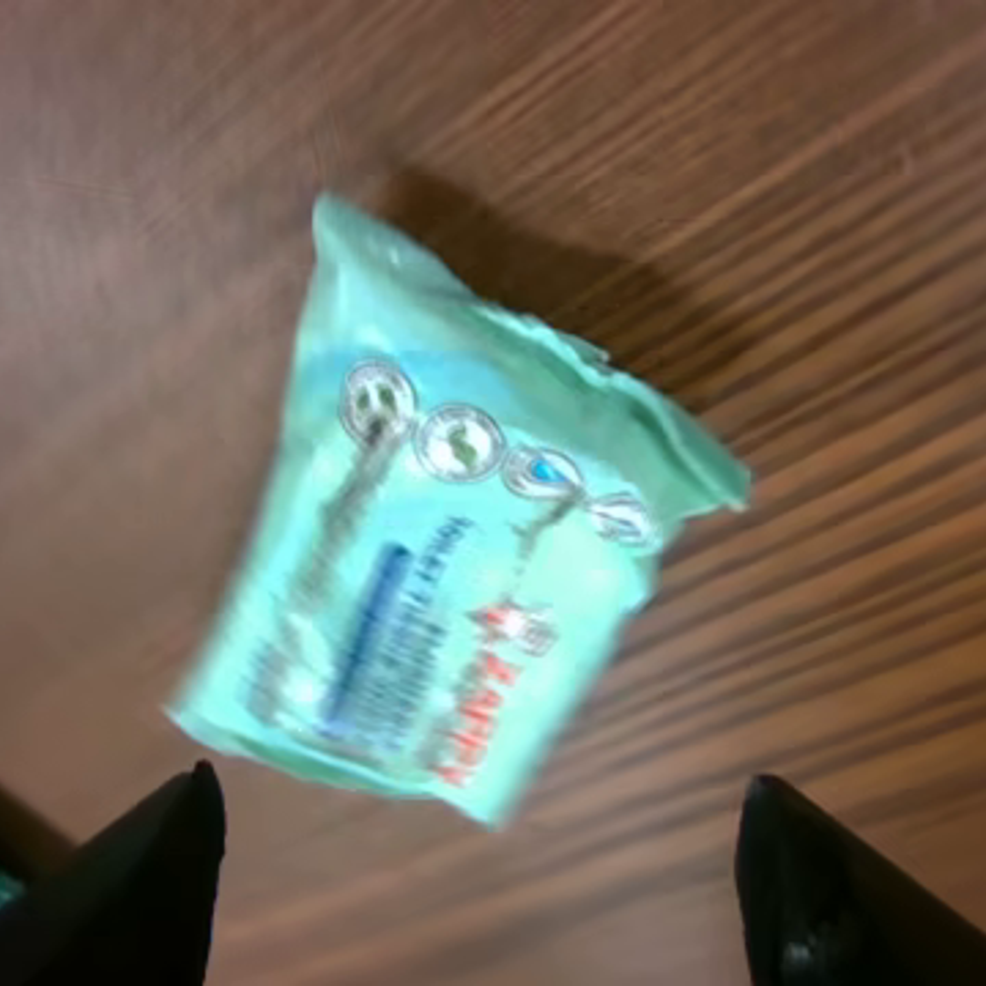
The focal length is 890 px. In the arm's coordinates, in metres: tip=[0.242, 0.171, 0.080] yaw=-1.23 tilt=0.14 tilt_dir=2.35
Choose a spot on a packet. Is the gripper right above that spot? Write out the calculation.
Packet: at (497, 475)
Spot straight below the gripper: (529, 518)
Error right in the picture ≈ -0.006 m
Error up in the picture ≈ 0.008 m
Picture right, in the arm's axes = (cos(yaw), sin(yaw)) = (cos(-1.23), sin(-1.23)) = (0.334, -0.942)
Picture up, in the arm's axes = (-sin(yaw), cos(yaw)) = (0.942, 0.334)
Move = error right · picture right + error up · picture up = -0.006 · (0.334, -0.942) + 0.008 · (0.942, 0.334) = (0.006, 0.008) m
New position = tip + move = (0.242, 0.171) + (0.006, 0.008) = (0.248, 0.179) m
Distance to move = √(0.006² + 0.008²) = 0.010 m
Lined up (within 0.02 m)? 0.010 < 0.02, so yes
